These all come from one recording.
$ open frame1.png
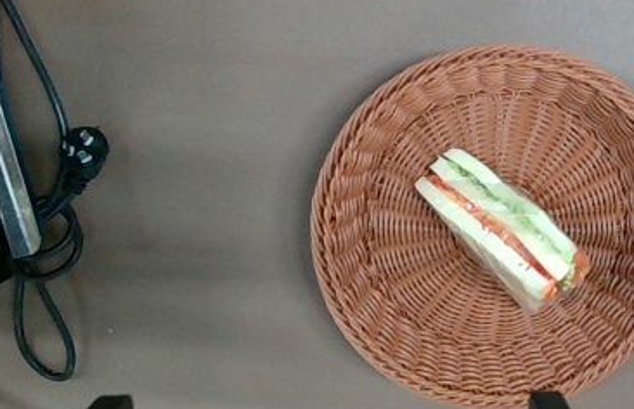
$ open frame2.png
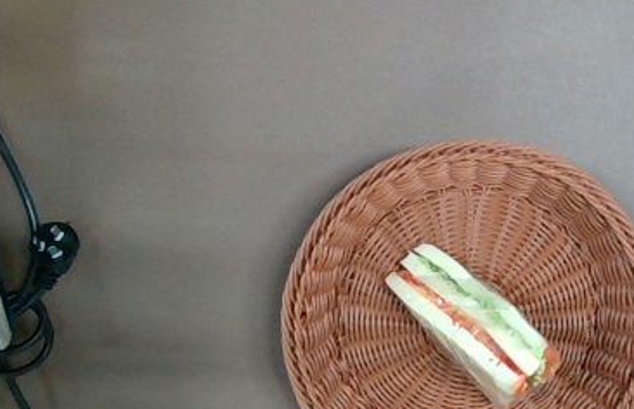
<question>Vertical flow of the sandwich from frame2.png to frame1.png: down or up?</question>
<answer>Up.</answer>
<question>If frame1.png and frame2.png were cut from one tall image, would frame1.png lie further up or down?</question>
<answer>Down.</answer>
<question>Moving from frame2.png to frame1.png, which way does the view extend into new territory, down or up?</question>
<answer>Down.</answer>
